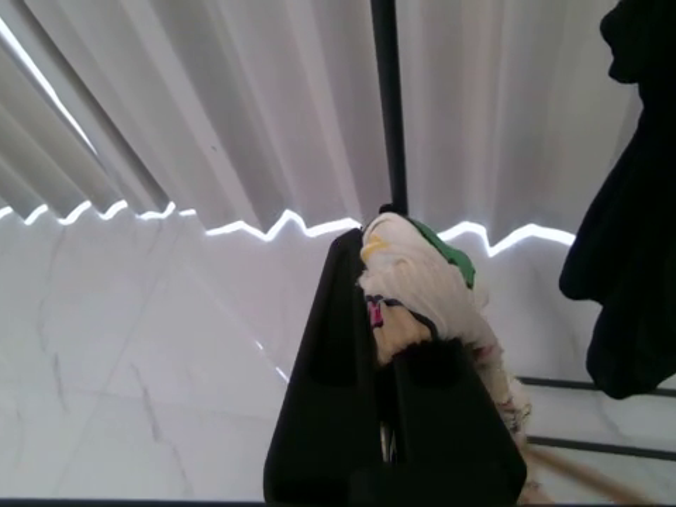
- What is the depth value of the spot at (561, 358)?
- The camera is 4 feet from the spot at (561, 358).
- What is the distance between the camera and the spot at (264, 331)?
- Around 4 feet.
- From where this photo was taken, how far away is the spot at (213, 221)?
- Roughly 5 feet from the viewpoint.
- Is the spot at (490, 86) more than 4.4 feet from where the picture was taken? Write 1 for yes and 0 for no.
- 0
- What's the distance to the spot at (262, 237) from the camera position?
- It's about 5 feet away.
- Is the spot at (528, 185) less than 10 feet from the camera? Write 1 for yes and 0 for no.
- 1
